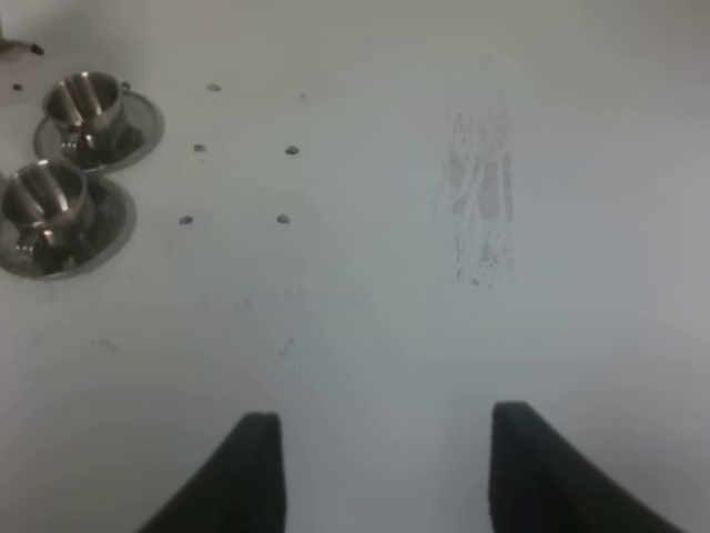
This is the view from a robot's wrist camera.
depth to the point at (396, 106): 21.0 inches
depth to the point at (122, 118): 20.0 inches
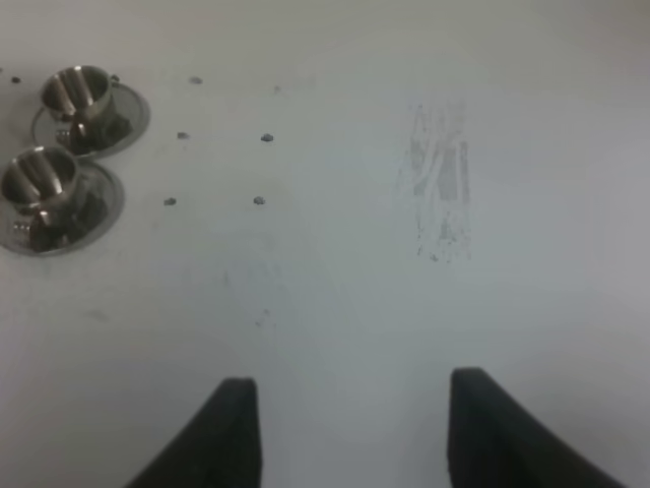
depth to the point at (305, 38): 23.2 inches
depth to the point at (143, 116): 20.8 inches
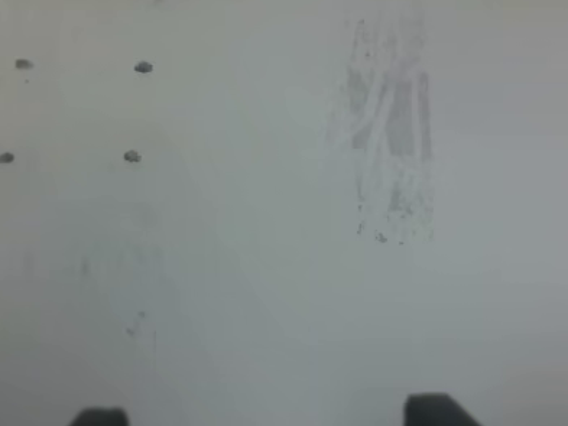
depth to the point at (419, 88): 19.5 inches
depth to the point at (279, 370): 15.2 inches
